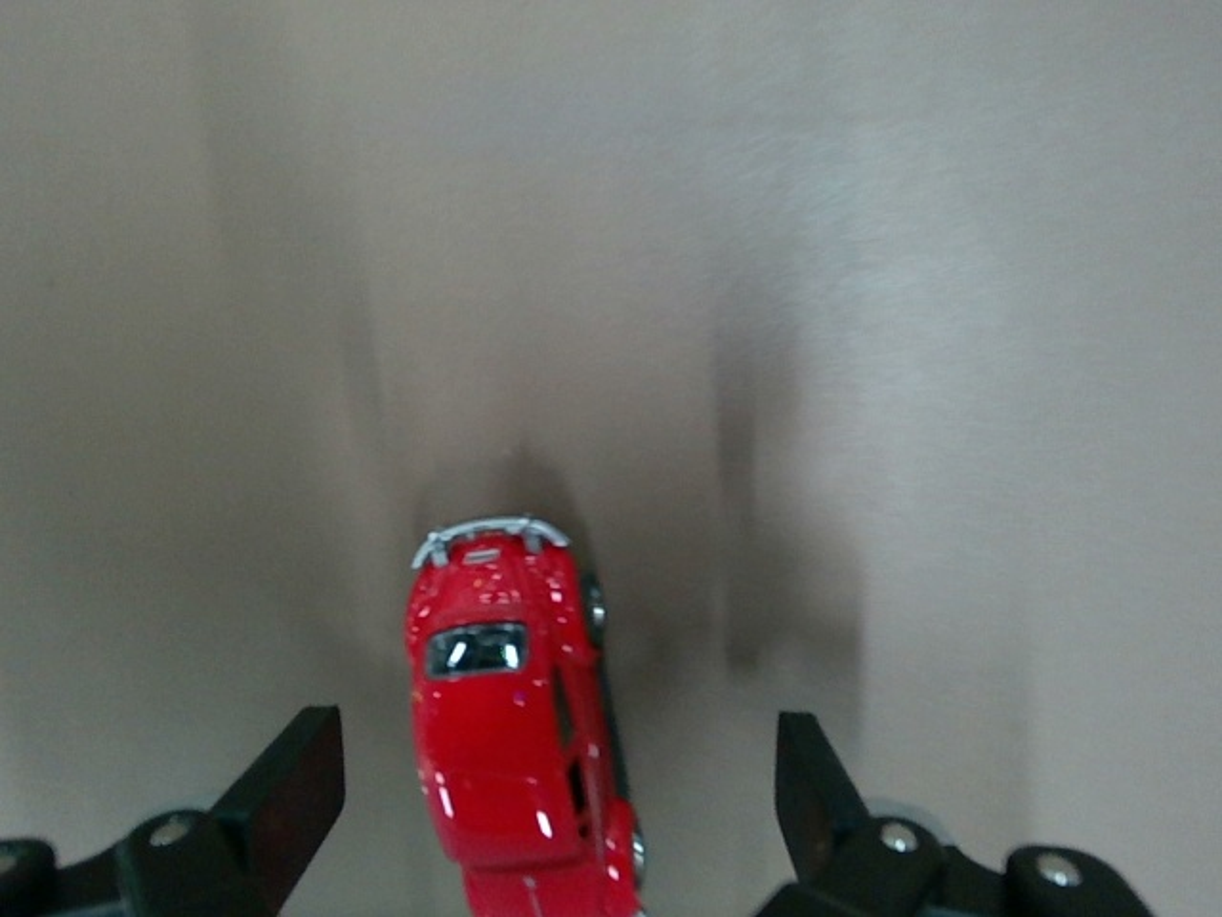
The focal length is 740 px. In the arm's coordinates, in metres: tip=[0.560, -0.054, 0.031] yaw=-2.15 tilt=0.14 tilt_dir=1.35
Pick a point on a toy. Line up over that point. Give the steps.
Toy: at (524, 778)
Spot straight below the gripper: (567, 730)
Offset right in the image ≈ -0.004 m
Offset up in the image ≈ 0.001 m
Image right, in the arm's axes = (cos(yaw), sin(yaw)) = (cos(-2.15), sin(-2.15)) = (-0.547, -0.837)
Image up, in the arm's axes = (-sin(yaw), cos(yaw)) = (0.837, -0.547)
Move = offset right × image right + offset up × image up = -0.004 × (-0.547, -0.837) + 0.001 × (0.837, -0.547) = (0.003, 0.003) m
New position = tip + move = (0.560, -0.054) + (0.003, 0.003) = (0.563, -0.051) m
Length of the move = √(0.003² + 0.003²) = 0.004 m
Already lined up (within 0.02 m)? 0.004 < 0.02, so yes
